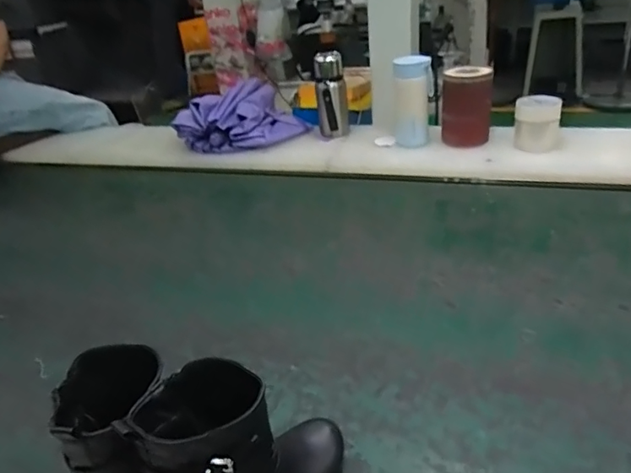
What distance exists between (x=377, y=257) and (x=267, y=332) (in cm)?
24.4

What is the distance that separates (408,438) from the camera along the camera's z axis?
0.529 m

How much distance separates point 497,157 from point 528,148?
6.7cm

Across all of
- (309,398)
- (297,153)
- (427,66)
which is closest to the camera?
(309,398)

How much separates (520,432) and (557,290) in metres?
0.262

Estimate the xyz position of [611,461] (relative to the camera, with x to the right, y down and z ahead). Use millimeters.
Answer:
(275, 209, 472)

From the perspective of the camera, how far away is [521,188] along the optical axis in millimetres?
980

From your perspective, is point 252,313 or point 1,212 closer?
point 252,313

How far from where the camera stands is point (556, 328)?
639mm

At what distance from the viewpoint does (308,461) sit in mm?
469

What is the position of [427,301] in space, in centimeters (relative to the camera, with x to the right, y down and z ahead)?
(15.9, 9.2, 71.9)

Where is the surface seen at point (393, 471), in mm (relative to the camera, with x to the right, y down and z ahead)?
(75, 228, 495)

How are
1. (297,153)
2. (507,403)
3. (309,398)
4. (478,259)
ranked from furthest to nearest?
(297,153) > (478,259) > (309,398) > (507,403)

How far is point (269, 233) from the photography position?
91.1 centimetres

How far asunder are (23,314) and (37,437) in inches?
14.17

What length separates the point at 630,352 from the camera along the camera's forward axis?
1.904ft

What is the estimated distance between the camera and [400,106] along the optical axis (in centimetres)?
109.8

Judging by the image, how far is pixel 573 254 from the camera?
0.773 meters

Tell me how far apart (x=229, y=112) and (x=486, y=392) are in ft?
2.909

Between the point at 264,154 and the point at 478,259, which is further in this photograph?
the point at 264,154

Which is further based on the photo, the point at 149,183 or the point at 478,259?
the point at 149,183

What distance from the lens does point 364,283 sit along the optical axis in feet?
2.513

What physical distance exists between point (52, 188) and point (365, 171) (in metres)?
0.707
